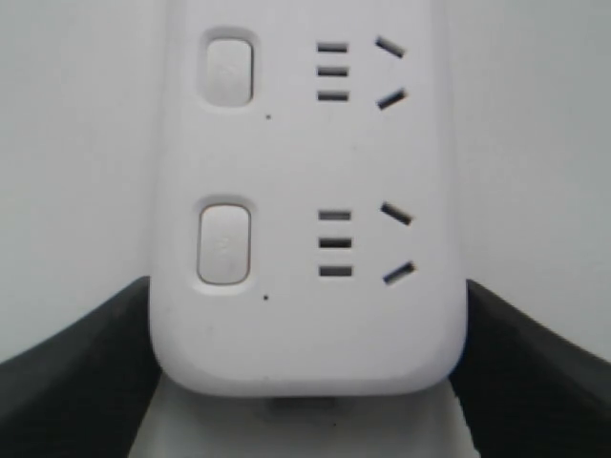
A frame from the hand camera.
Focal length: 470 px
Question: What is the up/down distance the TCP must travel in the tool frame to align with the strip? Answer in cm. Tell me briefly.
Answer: Around 4.1 cm up, I think.

